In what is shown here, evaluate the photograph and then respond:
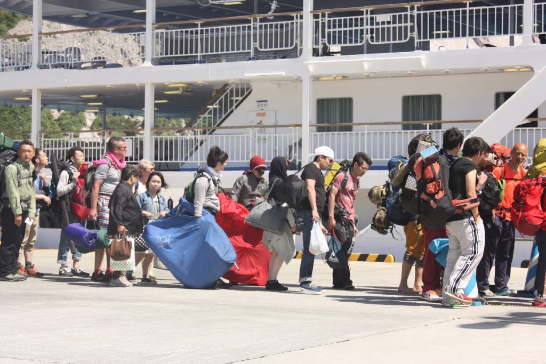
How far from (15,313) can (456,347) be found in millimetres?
4014

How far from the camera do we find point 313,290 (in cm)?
1005

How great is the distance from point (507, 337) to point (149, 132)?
1607cm

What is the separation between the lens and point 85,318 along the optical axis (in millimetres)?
7633

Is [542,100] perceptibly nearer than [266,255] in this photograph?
No

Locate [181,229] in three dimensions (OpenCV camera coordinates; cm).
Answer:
(-110, 57, 1041)

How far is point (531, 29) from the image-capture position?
61.0 ft

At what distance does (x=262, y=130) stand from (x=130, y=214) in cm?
1203

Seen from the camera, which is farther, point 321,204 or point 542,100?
point 542,100

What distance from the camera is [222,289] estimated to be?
10.5 meters

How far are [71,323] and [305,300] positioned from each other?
2836 mm

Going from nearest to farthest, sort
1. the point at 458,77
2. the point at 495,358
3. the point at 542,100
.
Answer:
the point at 495,358 < the point at 542,100 < the point at 458,77

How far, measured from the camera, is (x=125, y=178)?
10.7m

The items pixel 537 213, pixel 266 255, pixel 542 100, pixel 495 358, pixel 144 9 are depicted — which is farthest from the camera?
pixel 144 9

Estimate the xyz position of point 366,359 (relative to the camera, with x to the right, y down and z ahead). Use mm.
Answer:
(628, 1191, 5809)

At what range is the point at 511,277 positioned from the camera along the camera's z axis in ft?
41.5

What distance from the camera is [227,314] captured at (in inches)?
317

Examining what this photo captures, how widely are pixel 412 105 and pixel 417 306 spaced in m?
12.9

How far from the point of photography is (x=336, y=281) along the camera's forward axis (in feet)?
35.3

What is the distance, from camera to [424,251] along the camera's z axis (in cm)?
983

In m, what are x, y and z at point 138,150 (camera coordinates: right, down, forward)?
(-3.53, -0.84, 22.77)

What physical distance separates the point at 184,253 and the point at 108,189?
145 cm
